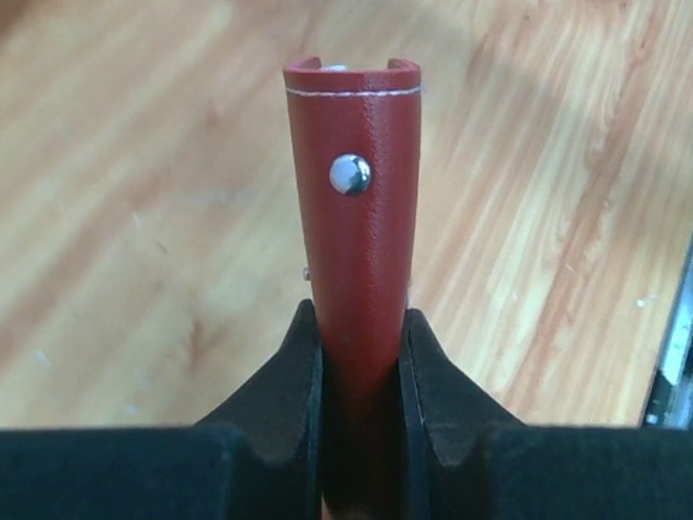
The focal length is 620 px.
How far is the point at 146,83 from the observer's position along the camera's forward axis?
0.300m

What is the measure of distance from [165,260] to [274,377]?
18.8cm

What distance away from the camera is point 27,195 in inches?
10.56

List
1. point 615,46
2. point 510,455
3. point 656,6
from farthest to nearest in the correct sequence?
1. point 656,6
2. point 615,46
3. point 510,455

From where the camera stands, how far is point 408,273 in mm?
108

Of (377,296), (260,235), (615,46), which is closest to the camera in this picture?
(377,296)

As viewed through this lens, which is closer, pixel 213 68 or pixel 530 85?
pixel 213 68

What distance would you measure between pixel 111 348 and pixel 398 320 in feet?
0.601

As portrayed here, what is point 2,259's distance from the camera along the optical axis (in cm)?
25.7

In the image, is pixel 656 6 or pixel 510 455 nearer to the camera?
pixel 510 455

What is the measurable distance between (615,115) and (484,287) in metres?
0.156

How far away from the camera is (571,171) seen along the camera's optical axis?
34.7 cm

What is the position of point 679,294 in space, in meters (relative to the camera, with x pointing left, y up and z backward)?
(-0.188, -0.020, -0.337)

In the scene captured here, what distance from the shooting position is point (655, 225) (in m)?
0.349

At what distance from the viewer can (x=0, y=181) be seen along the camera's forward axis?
0.878 feet

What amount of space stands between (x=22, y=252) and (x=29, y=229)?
0.034ft

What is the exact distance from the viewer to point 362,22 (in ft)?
1.140

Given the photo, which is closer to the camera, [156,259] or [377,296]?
[377,296]

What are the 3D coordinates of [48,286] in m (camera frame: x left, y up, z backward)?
(0.122, -0.011, -0.258)

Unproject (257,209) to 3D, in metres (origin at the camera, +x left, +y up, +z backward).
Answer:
(0.042, 0.024, -0.292)

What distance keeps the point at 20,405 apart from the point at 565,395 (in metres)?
0.240

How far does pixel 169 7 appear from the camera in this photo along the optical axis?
12.54 inches

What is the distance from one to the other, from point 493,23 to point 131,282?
0.865 ft
